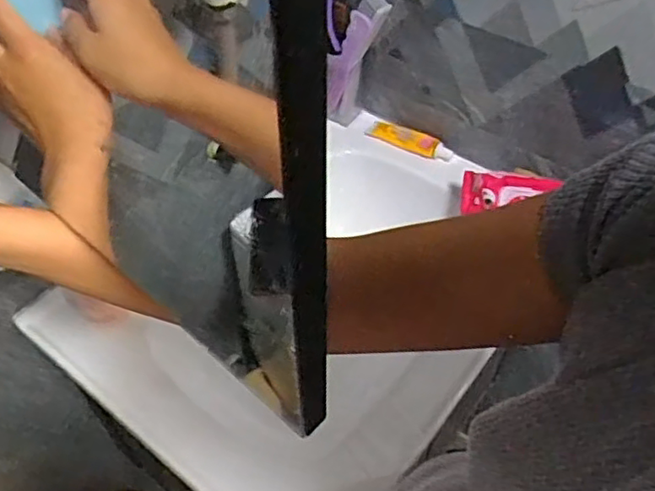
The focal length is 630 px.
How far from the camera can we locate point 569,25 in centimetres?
71.0

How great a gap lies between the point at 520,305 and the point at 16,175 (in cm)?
52.6

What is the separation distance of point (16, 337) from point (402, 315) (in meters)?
0.569

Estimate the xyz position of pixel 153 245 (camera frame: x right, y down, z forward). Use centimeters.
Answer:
(-23.3, 0.0, 83.4)

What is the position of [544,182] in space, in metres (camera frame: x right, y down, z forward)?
(0.261, -0.076, 0.772)

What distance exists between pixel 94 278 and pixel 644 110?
61.6cm

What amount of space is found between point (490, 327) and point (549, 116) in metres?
0.522

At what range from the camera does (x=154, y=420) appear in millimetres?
683

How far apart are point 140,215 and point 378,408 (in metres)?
0.386

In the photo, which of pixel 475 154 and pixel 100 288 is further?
pixel 475 154

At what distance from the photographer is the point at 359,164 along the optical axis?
0.917m

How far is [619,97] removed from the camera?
28.93 inches

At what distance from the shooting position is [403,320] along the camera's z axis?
379 millimetres

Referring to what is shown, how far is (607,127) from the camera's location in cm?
77.1

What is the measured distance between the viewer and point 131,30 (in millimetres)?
413

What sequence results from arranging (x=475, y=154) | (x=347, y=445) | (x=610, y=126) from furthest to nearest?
(x=475, y=154) > (x=610, y=126) > (x=347, y=445)

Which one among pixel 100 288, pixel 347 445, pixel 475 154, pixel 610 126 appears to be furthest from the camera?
pixel 475 154

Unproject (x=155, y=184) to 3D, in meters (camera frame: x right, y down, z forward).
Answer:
(-0.218, -0.078, 0.790)

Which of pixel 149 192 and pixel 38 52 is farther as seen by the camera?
pixel 149 192

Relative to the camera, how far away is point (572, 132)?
80.1 centimetres

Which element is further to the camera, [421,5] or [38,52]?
[421,5]

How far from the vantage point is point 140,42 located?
41.2 cm

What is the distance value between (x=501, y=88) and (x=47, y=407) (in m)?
0.742
